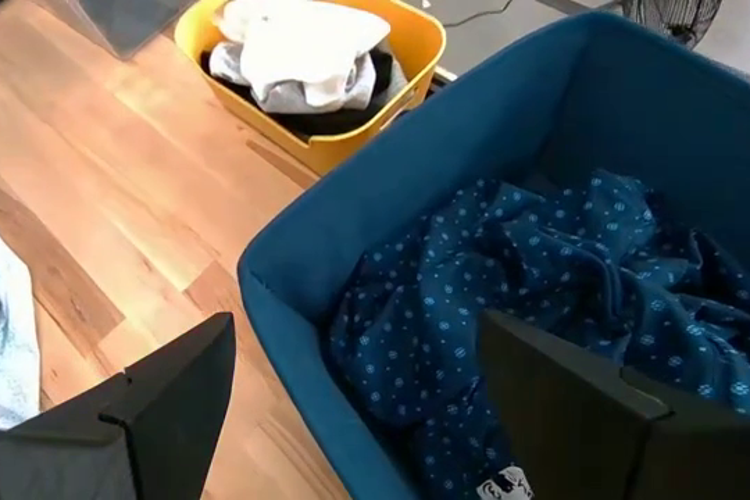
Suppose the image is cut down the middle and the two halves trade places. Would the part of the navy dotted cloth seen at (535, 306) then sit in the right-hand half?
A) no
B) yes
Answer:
A
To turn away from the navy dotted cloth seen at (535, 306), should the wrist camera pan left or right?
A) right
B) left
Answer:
B
